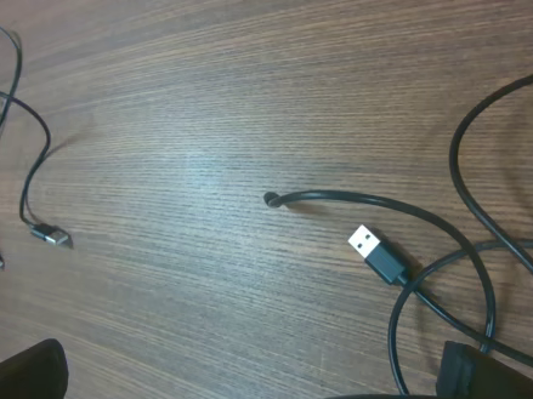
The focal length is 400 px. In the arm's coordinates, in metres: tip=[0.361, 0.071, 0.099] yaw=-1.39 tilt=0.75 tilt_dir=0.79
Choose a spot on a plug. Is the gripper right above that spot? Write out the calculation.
Plug: at (47, 232)
Going straight down, the gripper lands at: (367, 322)
Gap right in the image ≈ -0.260 m
Gap up in the image ≈ 0.059 m
Image right, in the arm's axes = (cos(yaw), sin(yaw)) = (cos(-1.39), sin(-1.39)) = (0.180, -0.984)
Image up, in the arm's axes = (-sin(yaw), cos(yaw)) = (0.984, 0.180)
Move = gap right × image right + gap up × image up = -0.260 × (0.180, -0.984) + 0.059 × (0.984, 0.180) = (0.011, 0.266) m
Goal = tip + move = (0.361, 0.071) + (0.011, 0.266) = (0.372, 0.337) m
Distance to move = √(0.011² + 0.266²) = 0.266 m
Lined up (within 0.02 m)? 0.266 ≥ 0.02, so no
